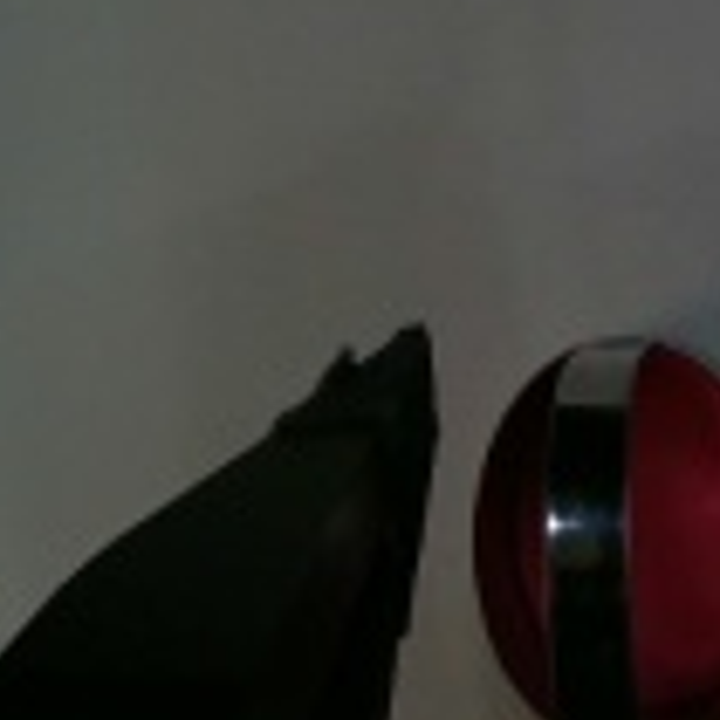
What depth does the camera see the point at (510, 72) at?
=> 22.8 centimeters.
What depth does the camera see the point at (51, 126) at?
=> 26.7 centimeters.
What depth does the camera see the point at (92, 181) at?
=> 26.3 centimeters.
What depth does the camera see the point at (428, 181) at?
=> 23.4 centimeters.
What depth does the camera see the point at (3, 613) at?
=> 27.1 centimeters.
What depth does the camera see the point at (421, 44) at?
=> 23.5 centimeters.
